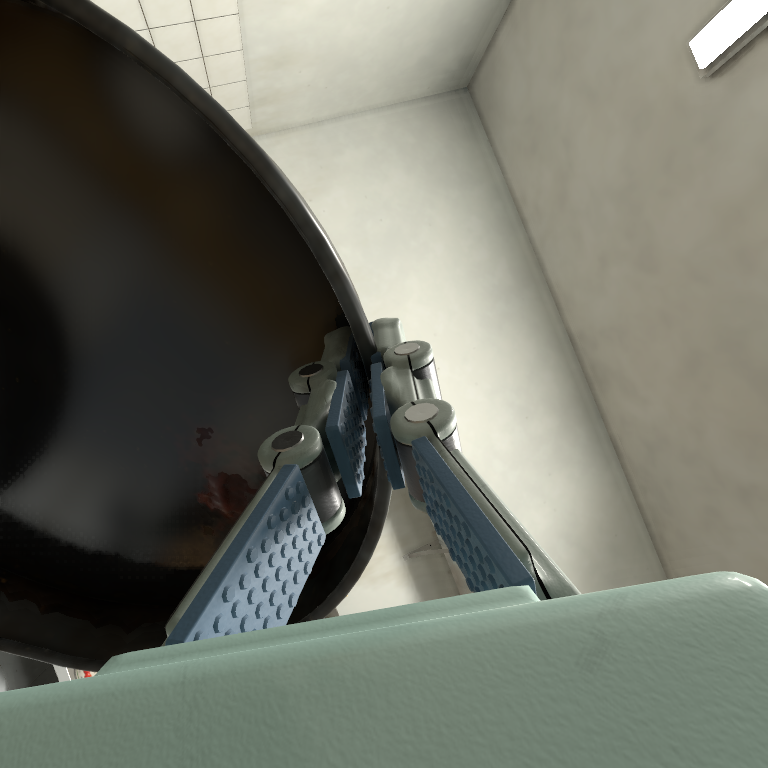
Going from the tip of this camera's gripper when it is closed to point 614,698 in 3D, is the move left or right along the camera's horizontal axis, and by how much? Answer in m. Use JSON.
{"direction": "right", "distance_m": 0.023}

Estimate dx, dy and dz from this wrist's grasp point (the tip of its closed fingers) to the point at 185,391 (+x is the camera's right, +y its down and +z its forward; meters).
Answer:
(-0.085, 0.008, 0.039)

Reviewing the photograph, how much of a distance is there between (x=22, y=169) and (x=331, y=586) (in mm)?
214

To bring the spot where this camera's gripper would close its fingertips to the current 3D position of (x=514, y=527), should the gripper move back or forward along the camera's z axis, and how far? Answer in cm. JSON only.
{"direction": "back", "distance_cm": 8.7}

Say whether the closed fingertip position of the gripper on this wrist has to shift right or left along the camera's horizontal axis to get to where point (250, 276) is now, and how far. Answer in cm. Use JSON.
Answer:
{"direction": "left", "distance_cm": 4.7}

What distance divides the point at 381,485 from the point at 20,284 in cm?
17.1

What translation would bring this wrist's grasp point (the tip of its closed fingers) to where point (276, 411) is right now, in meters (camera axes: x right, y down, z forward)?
(-0.044, 0.017, 0.040)

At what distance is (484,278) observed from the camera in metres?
2.385

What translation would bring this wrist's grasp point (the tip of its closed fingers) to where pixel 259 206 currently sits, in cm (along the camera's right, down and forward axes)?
(-4.0, -6.0, -0.2)

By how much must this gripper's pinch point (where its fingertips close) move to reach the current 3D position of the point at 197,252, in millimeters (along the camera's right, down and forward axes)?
(-67, -46, 8)

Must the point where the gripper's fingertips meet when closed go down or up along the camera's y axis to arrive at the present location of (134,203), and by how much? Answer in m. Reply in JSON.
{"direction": "up", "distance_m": 0.062}

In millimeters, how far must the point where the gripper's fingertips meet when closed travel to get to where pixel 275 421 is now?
66

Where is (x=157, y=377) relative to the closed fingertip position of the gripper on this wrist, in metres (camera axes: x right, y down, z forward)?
(-0.096, 0.002, 0.037)

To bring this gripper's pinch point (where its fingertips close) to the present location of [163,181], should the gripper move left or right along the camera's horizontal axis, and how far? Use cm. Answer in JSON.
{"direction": "left", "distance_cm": 7.4}

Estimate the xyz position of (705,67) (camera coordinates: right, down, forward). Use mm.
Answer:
(951, -936, 1362)

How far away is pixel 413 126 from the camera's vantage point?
240.0 centimetres

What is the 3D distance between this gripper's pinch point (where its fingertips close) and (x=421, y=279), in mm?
2214

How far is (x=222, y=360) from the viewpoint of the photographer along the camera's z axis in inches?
7.88

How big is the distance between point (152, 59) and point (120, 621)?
29.7cm

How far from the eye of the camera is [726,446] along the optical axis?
179.4cm
